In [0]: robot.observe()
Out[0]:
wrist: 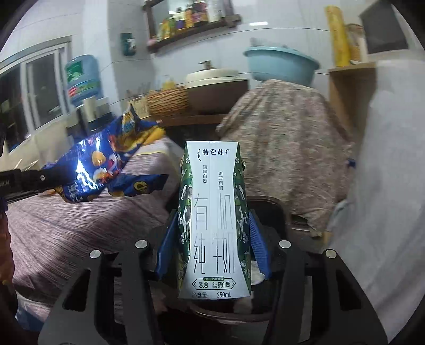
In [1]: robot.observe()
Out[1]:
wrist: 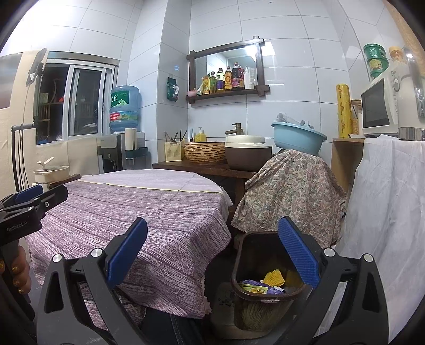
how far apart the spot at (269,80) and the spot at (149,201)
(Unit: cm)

121.8 cm

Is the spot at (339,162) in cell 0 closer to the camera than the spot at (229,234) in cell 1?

no

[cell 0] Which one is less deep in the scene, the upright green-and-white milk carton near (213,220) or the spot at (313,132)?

the upright green-and-white milk carton near (213,220)

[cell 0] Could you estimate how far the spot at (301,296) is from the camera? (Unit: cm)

4.1 cm

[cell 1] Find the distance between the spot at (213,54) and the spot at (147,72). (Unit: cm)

64.1 cm

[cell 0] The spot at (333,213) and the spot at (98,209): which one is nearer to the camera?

the spot at (98,209)

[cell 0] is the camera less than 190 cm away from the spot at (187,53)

yes

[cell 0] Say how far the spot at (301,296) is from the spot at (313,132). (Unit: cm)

58.6 cm

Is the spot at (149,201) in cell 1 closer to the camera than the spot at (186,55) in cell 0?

yes

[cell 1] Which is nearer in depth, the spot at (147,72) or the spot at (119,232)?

the spot at (119,232)

